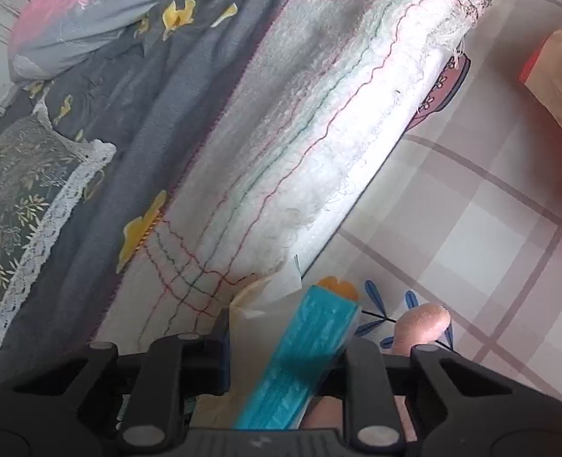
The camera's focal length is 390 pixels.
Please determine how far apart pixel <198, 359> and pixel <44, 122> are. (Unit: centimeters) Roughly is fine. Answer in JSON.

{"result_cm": 77}

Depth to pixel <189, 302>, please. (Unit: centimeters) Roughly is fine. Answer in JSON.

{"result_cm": 20}

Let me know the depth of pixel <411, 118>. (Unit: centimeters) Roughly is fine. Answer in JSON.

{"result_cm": 23}

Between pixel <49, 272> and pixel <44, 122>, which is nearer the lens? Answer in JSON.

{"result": "pixel <49, 272>"}

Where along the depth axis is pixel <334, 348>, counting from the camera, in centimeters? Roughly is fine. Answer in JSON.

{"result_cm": 10}

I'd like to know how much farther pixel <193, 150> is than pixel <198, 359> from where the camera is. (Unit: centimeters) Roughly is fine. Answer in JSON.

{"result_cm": 20}

